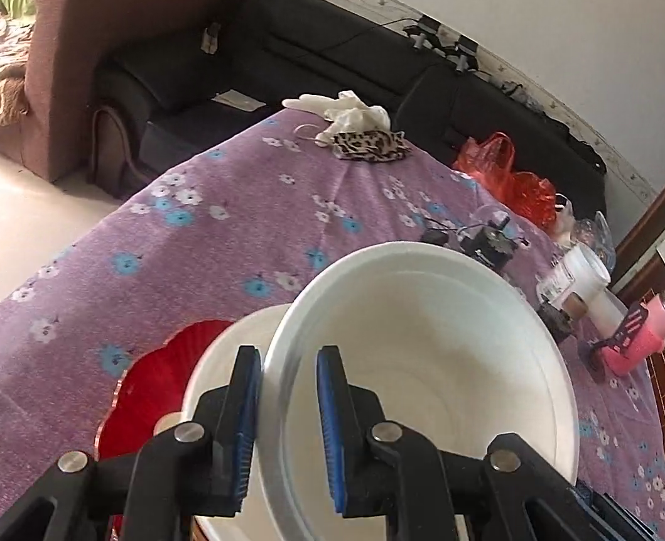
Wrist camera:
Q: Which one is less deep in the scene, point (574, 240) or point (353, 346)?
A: point (353, 346)
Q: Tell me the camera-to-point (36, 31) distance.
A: ~29.8 inches
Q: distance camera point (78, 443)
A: ~7.2 inches
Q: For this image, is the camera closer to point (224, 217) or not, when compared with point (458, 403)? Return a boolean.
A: false
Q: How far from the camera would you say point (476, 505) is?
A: ~2.7 inches
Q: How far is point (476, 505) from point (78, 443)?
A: ~8.9 inches
